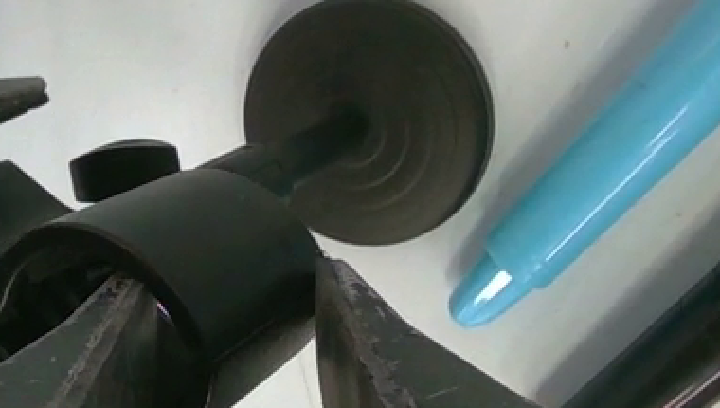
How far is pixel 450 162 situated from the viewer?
0.35m

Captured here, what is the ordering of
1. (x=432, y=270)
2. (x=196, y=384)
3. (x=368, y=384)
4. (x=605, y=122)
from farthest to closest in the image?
(x=432, y=270), (x=605, y=122), (x=196, y=384), (x=368, y=384)

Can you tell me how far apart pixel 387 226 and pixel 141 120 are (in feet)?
0.45

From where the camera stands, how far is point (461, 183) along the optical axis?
0.35 meters

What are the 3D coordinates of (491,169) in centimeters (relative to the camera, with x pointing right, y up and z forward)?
(5.3, 1.4, 35.1)

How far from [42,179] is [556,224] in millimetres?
273

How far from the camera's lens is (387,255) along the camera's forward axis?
37.8 centimetres

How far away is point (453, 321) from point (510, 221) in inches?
2.58

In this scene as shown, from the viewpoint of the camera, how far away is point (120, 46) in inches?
15.48

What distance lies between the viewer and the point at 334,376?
5.17 inches

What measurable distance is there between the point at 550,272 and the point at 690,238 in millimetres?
55

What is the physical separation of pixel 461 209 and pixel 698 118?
0.10 metres

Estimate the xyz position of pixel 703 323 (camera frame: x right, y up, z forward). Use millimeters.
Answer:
(121, -42, 312)

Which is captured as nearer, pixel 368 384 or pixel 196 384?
pixel 368 384

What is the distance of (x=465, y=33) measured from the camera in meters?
0.34

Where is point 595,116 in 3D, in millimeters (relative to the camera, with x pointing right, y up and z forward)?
(85, 32, 313)

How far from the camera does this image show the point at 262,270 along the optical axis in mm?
147

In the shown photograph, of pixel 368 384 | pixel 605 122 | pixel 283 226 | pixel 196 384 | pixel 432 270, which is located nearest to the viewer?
pixel 368 384

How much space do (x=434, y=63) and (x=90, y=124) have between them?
188 mm

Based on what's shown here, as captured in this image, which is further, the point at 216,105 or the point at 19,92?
the point at 216,105

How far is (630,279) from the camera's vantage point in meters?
0.34

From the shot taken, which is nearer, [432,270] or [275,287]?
[275,287]

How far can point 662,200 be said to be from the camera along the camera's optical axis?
13.12 inches
